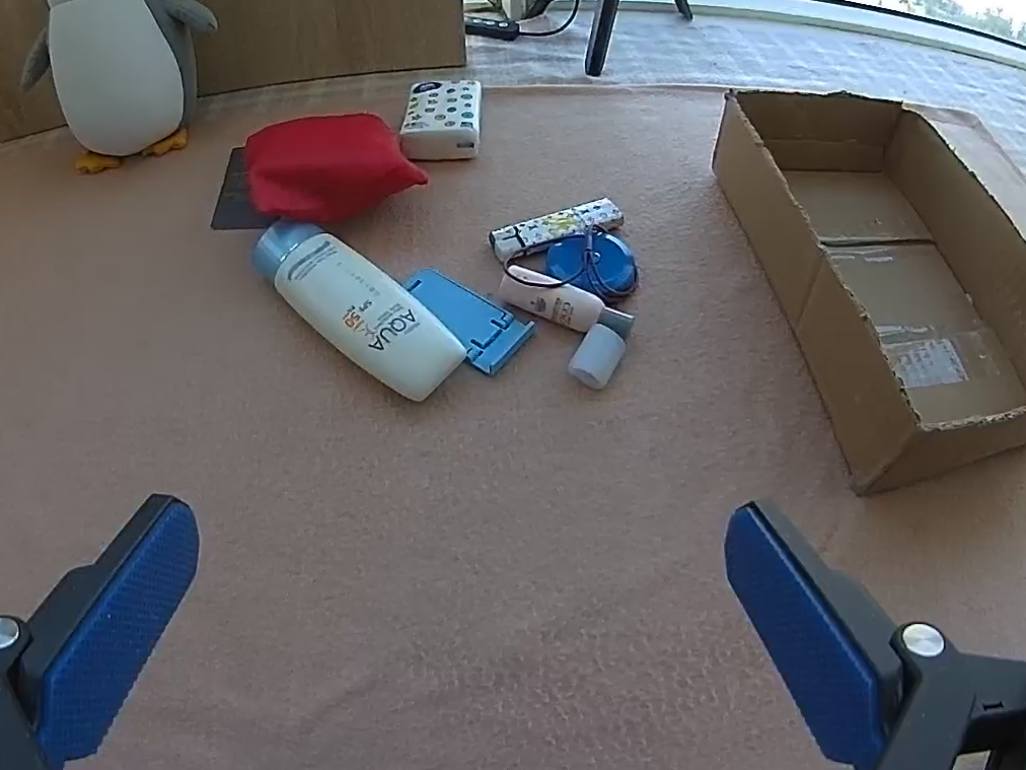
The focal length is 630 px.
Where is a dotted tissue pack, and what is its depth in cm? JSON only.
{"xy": [444, 121], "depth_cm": 41.2}
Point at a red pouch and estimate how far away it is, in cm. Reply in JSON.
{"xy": [325, 166], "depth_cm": 35.2}
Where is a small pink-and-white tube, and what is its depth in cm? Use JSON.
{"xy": [554, 308], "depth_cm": 32.5}
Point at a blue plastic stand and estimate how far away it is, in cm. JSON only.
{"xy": [472, 324], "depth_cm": 33.0}
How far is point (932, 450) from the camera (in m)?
0.219
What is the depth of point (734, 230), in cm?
37.1
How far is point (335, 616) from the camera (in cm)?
23.9
